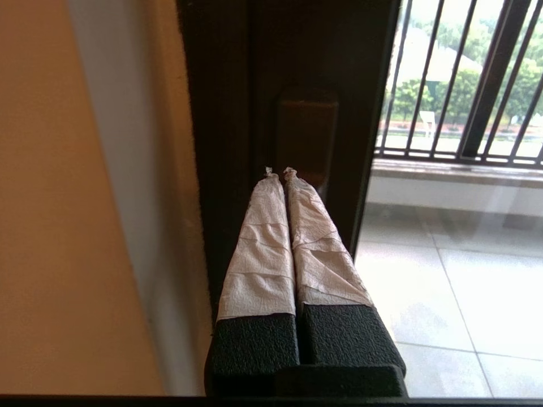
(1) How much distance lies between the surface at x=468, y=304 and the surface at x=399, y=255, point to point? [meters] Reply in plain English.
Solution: Close to 0.36 m.
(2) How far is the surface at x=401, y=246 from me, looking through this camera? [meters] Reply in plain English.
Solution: Looks like 1.86 m.
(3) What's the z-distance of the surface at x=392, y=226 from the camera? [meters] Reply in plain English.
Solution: Looks like 1.98 m.
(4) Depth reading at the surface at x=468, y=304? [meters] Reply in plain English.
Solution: Its depth is about 1.57 m.
